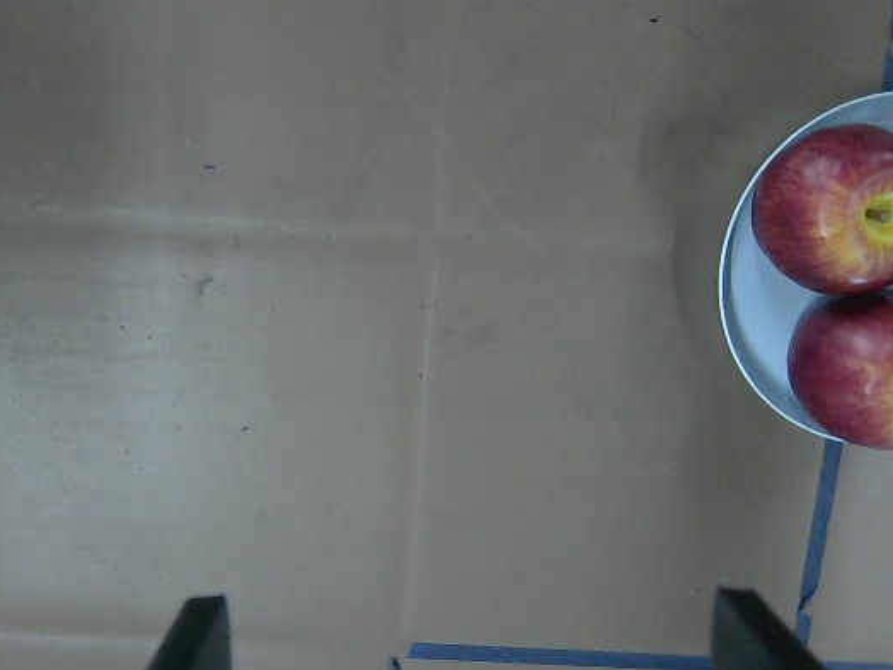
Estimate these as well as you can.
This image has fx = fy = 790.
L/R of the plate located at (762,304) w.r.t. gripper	right
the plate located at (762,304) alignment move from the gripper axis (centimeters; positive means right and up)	[17.1, 4.4]
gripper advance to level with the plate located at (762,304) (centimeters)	26.1
